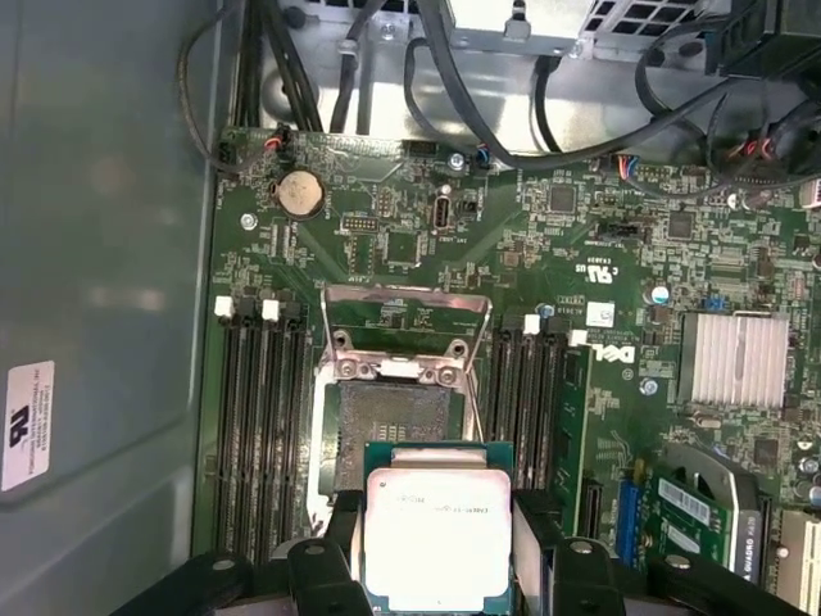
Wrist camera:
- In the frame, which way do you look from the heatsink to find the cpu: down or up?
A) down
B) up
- A
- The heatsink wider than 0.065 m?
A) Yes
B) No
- B
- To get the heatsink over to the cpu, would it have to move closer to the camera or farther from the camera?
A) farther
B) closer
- B
